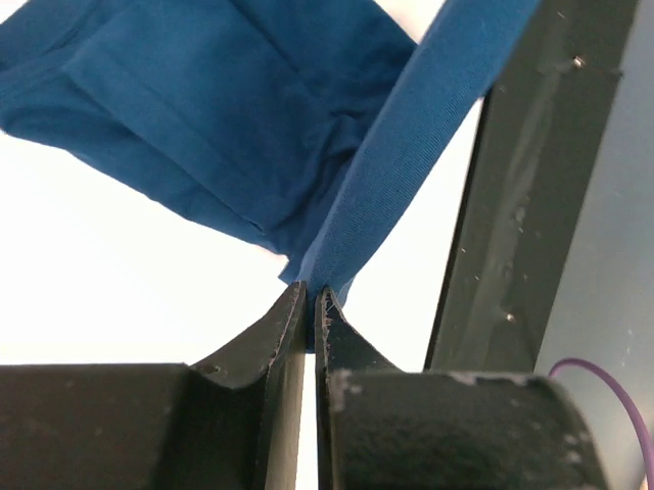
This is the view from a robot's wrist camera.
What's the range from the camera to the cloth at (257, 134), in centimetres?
27.9 centimetres

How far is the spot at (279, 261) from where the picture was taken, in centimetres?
32.1 centimetres

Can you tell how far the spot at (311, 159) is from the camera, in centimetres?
30.2 centimetres

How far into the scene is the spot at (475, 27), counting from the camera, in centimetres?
14.8 centimetres

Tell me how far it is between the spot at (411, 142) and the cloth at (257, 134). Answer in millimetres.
156 millimetres

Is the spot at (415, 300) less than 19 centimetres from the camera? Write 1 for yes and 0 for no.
0

